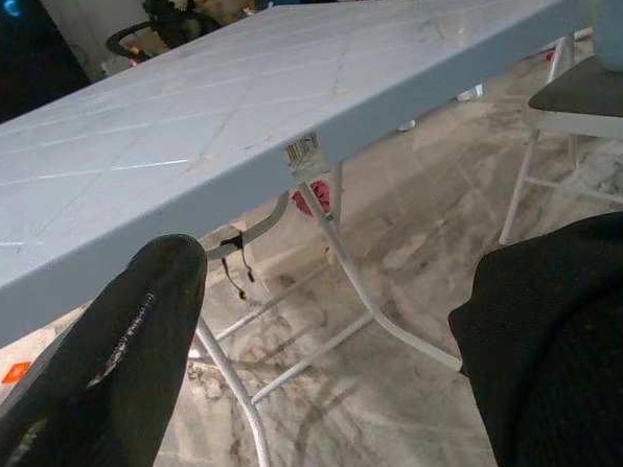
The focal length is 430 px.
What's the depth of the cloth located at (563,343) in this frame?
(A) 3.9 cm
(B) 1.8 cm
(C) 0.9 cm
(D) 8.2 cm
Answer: D
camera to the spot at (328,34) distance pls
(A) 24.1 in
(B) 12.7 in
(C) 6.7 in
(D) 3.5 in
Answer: A
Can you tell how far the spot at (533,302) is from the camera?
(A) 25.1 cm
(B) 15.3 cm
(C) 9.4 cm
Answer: C
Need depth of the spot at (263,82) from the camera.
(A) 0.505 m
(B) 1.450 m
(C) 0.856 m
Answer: A
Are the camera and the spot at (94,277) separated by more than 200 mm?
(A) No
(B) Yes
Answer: B
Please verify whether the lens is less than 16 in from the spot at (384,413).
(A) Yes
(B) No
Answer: B
